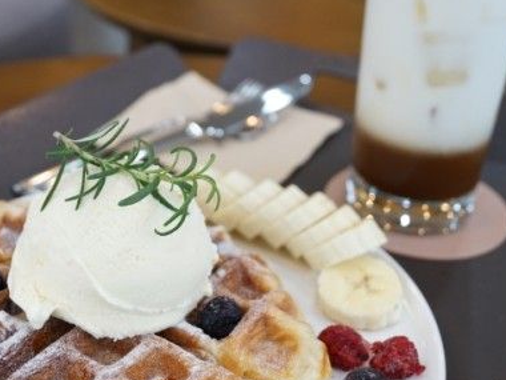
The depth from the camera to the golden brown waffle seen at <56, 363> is 33.9 cm.
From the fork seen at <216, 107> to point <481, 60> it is 14.2 cm.
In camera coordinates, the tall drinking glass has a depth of 41.2 cm.
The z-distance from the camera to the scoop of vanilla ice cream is 33.9 cm.
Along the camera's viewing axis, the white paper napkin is 48.3 cm out.
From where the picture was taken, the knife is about 48.8 cm away.
